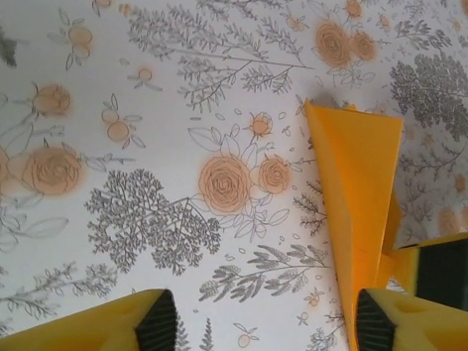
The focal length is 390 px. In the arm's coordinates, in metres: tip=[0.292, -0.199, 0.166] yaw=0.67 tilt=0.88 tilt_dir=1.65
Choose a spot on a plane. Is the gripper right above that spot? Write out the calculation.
Plane: at (359, 175)
Spot straight below the gripper: (115, 282)
Offset right in the picture: about 0.155 m
Offset up in the picture: about 0.070 m
Picture right, in the arm's axes = (cos(yaw), sin(yaw)) = (cos(0.67), sin(0.67)) = (0.784, 0.621)
Picture up, in the arm's axes = (-sin(yaw), cos(yaw)) = (-0.621, 0.784)
Move = offset right * picture right + offset up * picture up = 0.155 * (0.784, 0.621) + 0.070 * (-0.621, 0.784) = (0.078, 0.151) m
New position = tip + move = (0.292, -0.199) + (0.078, 0.151) = (0.370, -0.048) m
Length of the move = sqrt(0.078^2 + 0.151^2) = 0.170 m
Lined up (within 0.02 m)? 0.170 >= 0.02, so no
